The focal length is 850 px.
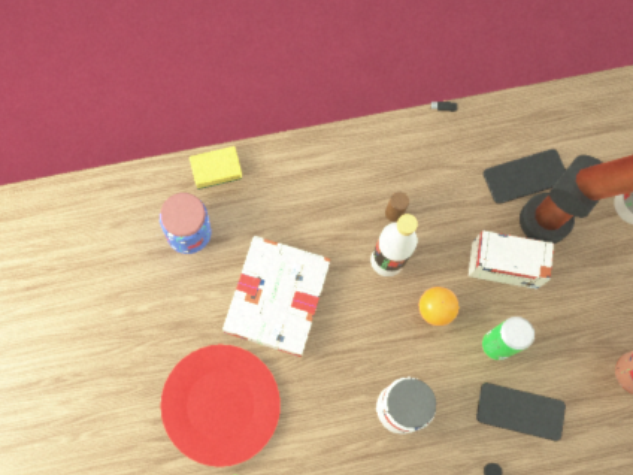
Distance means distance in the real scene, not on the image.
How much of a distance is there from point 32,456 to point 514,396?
825mm

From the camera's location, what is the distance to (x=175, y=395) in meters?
1.450

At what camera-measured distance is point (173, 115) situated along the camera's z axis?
2253 millimetres

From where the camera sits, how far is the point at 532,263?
58.21 inches

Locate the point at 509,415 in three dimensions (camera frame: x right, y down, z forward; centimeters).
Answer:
(32.4, 30.1, 147.6)

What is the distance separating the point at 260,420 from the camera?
1.448 meters

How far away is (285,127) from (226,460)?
1.072 m

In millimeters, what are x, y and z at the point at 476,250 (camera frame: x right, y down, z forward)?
(278, 22, 1507)

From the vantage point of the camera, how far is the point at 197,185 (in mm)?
1543

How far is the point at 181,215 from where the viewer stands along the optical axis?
1424 millimetres

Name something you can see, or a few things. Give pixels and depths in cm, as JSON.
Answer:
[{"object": "phone", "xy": [521, 411], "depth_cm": 147.9}]

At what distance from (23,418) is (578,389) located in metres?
0.953

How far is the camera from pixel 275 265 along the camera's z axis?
1495 millimetres

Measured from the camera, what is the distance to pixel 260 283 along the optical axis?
58.48 inches
